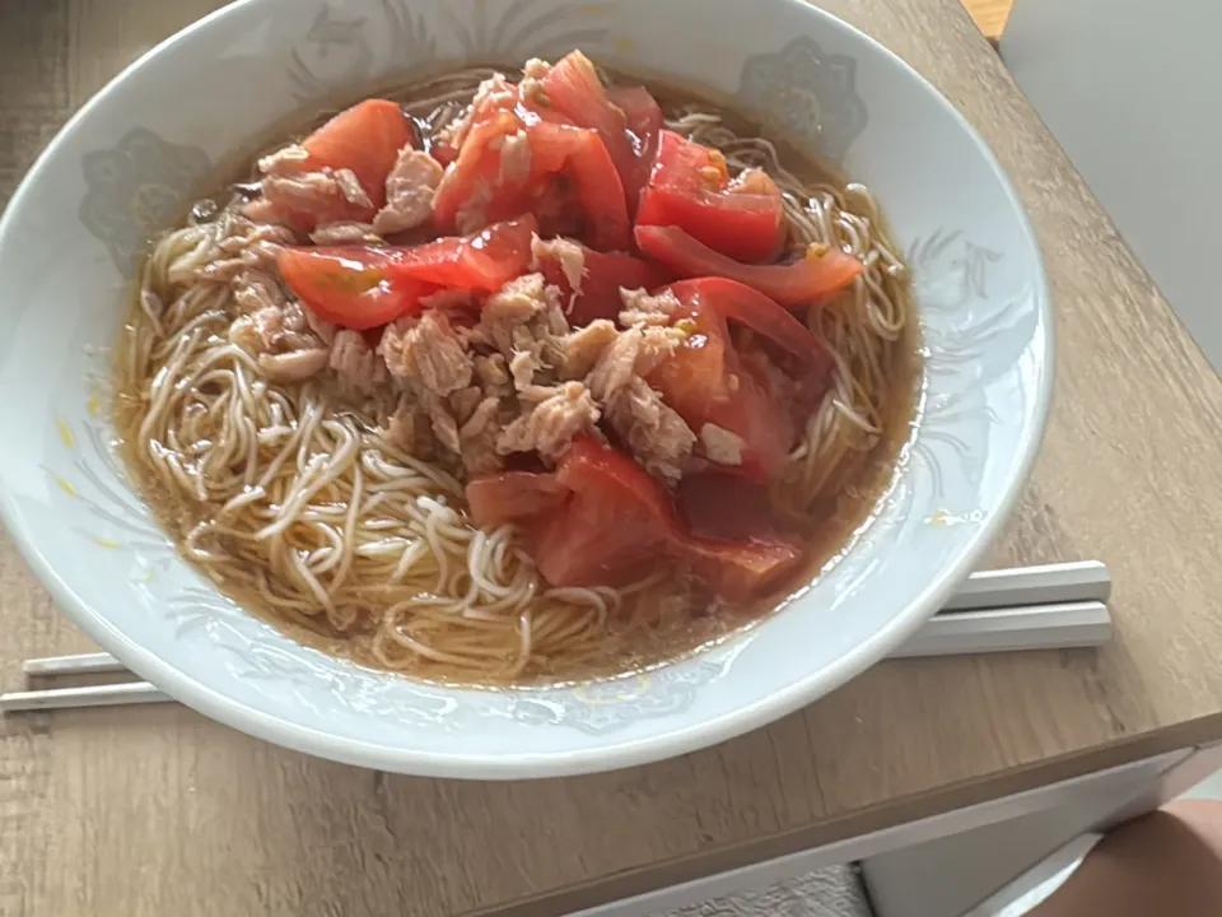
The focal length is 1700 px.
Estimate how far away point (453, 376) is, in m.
0.318
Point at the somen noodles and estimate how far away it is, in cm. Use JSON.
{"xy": [402, 456], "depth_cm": 32.9}
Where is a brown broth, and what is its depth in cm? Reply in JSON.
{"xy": [662, 645], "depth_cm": 30.9}
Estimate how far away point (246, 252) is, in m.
0.341
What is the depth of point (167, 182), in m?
0.344
